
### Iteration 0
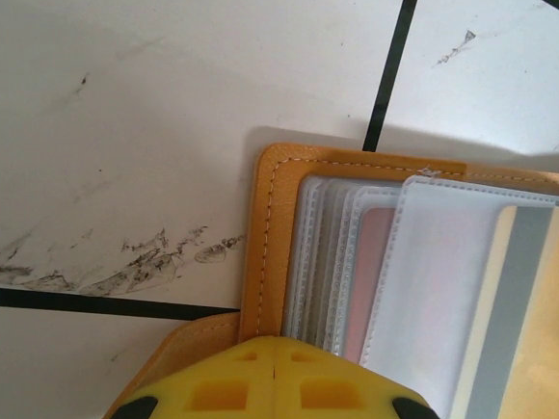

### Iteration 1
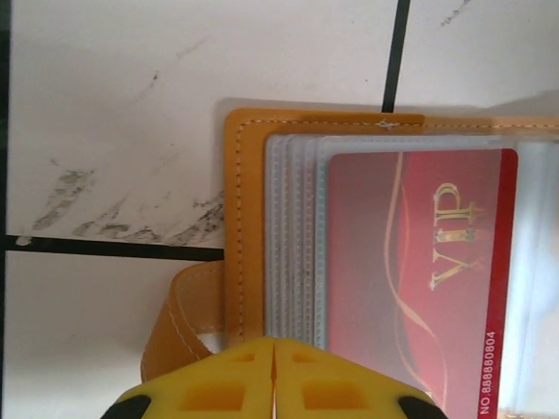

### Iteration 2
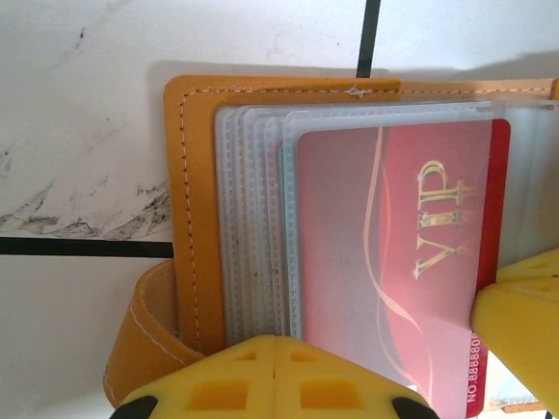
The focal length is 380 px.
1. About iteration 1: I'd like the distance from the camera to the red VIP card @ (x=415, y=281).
10.6 cm
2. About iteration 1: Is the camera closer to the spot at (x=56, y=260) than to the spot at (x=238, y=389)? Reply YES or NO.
NO
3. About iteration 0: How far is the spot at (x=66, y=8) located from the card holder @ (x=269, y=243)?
6.0 cm
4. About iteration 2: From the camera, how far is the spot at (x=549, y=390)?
8.5 cm
